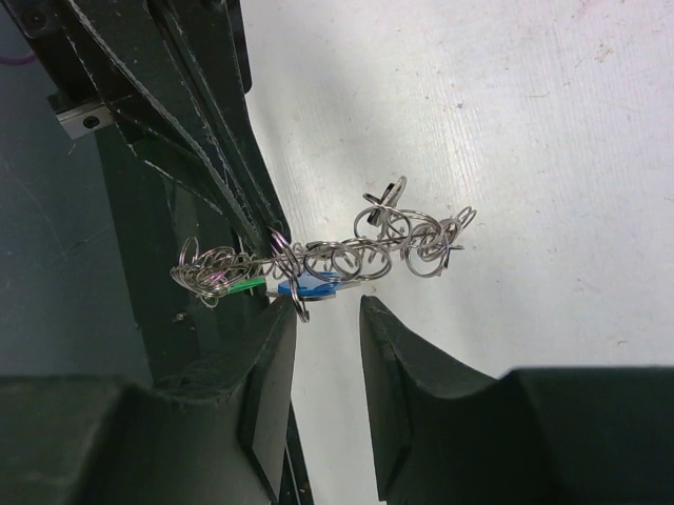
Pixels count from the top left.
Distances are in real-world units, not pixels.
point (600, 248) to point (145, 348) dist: 468mm
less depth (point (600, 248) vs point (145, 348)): Point (600, 248)
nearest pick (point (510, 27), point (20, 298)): Point (510, 27)
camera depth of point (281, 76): 417mm
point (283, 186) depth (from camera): 421mm
